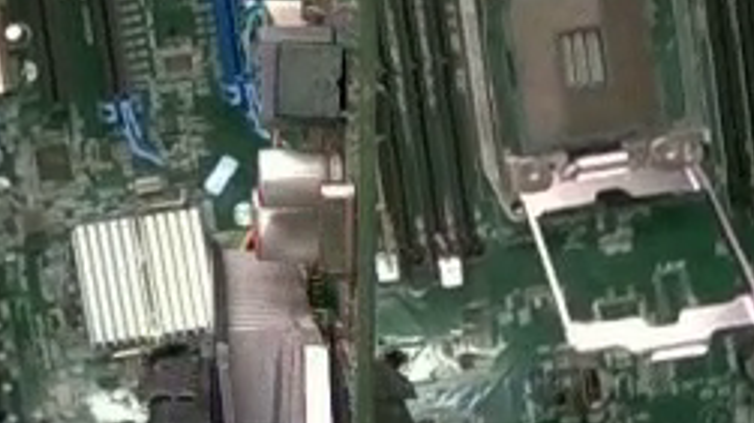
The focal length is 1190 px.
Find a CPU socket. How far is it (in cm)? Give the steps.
Location: (581, 61)
Edge pixels: (481, 161), (700, 110)
Size in the image = √((700 - 481)² + (161 - 110)²) = 225 px
Actual size ≈ 7.6 cm
Depth = focal length · actual size / size in the image = 1190 · 7.6 / 225 = 40.2 cm
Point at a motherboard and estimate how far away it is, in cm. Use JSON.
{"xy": [614, 109], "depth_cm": 39.8}
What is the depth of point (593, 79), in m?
0.398
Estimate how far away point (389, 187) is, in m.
0.400
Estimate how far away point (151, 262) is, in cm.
39.9
